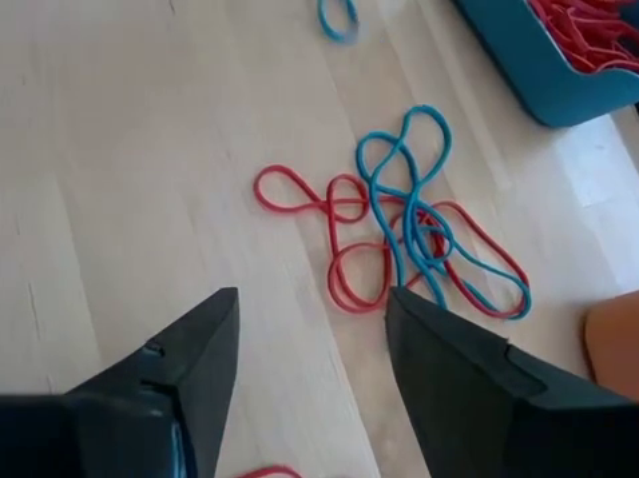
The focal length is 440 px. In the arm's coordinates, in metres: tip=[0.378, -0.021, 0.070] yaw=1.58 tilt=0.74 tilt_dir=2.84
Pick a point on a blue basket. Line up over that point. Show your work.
Blue basket: at (564, 95)
Where the gripper would land: (247, 345)
Error right in the picture ≈ 0.176 m
Error up in the picture ≈ 0.141 m
Picture right, in the arm's axes = (cos(yaw), sin(yaw)) = (cos(1.58), sin(1.58)) = (-0.009, 1.000)
Picture up, in the arm's axes = (-sin(yaw), cos(yaw)) = (-1.000, -0.009)
Move = error right × picture right + error up × picture up = 0.176 × (-0.009, 1.000) + 0.141 × (-1.000, -0.009) = (-0.143, 0.175) m
Goal = tip + move = (0.378, -0.021) + (-0.143, 0.175) = (0.235, 0.154) m
Distance to move = √((-0.143)² + 0.175²) = 0.226 m
Lined up already (within 0.02 m)? 0.226 ≥ 0.02, so no
